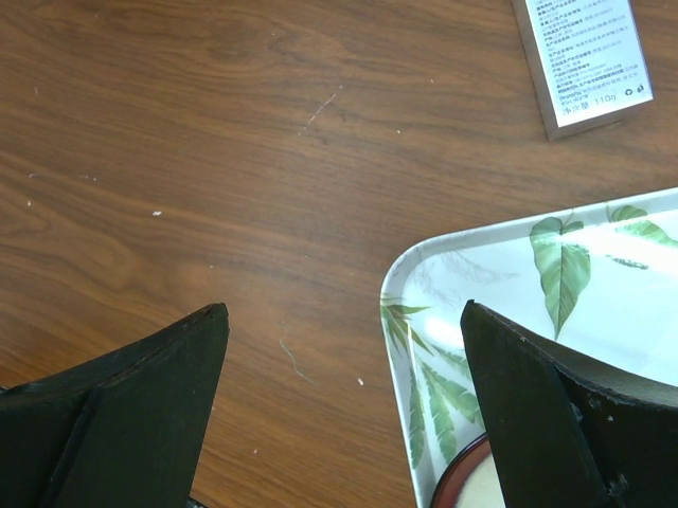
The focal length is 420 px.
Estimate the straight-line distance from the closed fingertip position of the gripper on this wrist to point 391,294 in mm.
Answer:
125

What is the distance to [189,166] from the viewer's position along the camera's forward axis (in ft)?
1.08

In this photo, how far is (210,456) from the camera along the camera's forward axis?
34.5 centimetres

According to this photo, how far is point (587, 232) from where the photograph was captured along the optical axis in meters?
0.24

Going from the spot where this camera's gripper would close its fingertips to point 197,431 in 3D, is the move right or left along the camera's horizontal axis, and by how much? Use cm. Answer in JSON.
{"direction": "left", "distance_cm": 4.2}

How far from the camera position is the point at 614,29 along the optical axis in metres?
0.20

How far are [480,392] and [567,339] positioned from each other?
0.493ft

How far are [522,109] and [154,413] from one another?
25.0cm

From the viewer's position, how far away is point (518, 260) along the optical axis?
25.3 centimetres

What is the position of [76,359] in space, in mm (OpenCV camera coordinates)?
(-253, 92, 385)

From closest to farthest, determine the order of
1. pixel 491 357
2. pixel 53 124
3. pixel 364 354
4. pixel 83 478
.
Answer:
pixel 83 478 → pixel 491 357 → pixel 364 354 → pixel 53 124

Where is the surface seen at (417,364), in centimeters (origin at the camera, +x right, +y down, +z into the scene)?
(4.7, 7.0, 27.9)

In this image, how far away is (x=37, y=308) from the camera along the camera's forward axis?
1.298ft

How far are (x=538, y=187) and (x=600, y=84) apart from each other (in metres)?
0.07

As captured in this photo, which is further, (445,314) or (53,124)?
(53,124)

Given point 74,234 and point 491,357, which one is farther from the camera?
point 74,234

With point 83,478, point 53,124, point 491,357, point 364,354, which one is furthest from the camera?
point 53,124

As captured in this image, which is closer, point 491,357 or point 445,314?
point 491,357

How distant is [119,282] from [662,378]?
0.40m

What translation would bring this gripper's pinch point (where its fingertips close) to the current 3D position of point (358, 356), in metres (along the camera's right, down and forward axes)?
(0.009, 0.050, 0.147)

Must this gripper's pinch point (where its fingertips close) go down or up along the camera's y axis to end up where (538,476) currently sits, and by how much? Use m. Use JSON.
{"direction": "down", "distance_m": 0.029}

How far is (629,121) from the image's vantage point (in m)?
0.23

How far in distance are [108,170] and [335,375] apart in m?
0.26

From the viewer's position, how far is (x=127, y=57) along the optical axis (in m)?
0.34

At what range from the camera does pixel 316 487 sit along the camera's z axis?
316 millimetres

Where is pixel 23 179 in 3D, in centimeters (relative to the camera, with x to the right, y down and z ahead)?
(-30.5, -7.7, 38.8)

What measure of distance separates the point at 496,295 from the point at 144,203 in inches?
11.18
